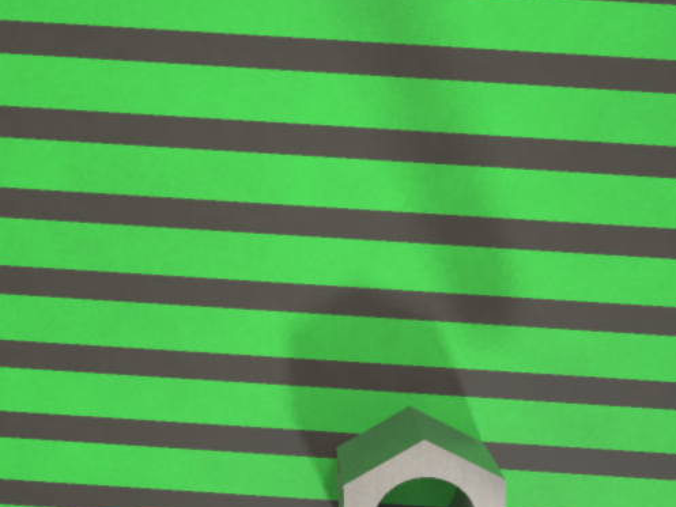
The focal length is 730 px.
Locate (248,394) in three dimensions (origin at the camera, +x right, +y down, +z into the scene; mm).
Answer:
(-16, 25, 126)

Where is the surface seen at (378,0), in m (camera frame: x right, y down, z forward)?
(0.006, -0.039, 0.115)

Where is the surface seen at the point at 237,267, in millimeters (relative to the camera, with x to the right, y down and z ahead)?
(-17, 2, 121)

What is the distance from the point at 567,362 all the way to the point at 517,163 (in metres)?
0.036

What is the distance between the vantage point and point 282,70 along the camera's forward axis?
116 mm

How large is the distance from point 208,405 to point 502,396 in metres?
0.051

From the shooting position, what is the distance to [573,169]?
0.403 feet

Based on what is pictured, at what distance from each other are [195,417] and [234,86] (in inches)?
2.26

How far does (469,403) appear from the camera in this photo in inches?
5.10

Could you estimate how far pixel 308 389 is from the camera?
0.127 meters

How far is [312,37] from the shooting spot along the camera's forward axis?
0.115 metres

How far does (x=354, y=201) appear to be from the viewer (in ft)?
0.397

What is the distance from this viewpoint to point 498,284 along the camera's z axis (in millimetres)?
126

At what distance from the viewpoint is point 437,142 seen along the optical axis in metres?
0.120

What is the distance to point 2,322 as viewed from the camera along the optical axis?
12.0cm
